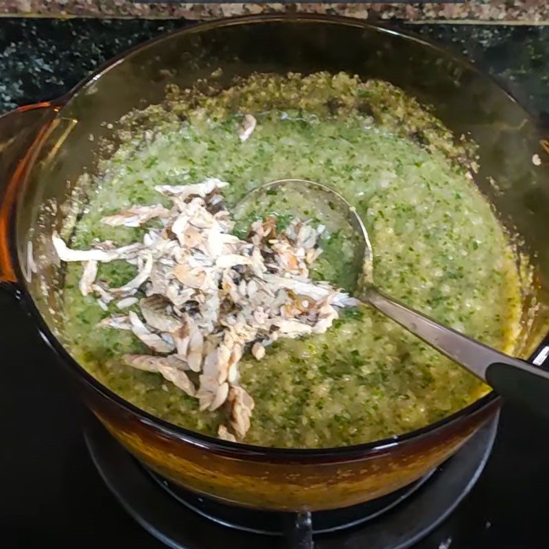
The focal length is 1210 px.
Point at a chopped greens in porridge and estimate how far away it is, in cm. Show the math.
Pixel: (284, 268)
Edge pixels: (61, 258), (514, 265)
Apparent span = sqrt((514 - 61)^2 + (265 - 258)^2) = 453 px
True span: about 19.0 cm
Depth = focal length * true span / apparent span = 1210 * 19.0 / 453 = 50.8 cm
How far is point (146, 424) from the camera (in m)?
0.400
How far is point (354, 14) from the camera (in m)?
0.529
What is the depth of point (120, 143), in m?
0.551
